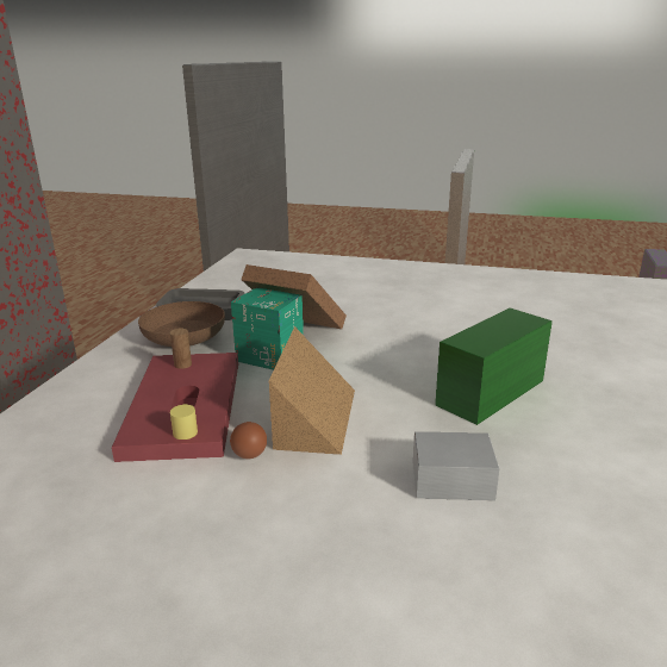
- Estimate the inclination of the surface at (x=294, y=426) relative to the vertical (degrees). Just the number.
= 0
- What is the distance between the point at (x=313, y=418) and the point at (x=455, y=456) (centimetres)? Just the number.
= 11
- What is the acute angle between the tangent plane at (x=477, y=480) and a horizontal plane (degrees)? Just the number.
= 90
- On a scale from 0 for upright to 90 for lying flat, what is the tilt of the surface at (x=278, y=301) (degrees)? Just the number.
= 89
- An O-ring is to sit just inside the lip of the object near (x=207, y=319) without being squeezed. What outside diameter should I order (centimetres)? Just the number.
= 9
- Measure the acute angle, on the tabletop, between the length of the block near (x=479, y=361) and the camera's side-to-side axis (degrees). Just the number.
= 43
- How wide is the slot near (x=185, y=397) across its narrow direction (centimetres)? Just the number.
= 2
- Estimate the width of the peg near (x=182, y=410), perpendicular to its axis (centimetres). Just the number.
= 2
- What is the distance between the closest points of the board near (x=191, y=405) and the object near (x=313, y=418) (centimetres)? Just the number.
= 4
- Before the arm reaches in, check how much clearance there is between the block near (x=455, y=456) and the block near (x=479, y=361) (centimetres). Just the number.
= 5
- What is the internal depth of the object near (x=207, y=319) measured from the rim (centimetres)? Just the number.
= 2
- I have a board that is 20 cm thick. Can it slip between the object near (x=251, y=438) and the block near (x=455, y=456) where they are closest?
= No.
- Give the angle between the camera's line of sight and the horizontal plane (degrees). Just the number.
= 25
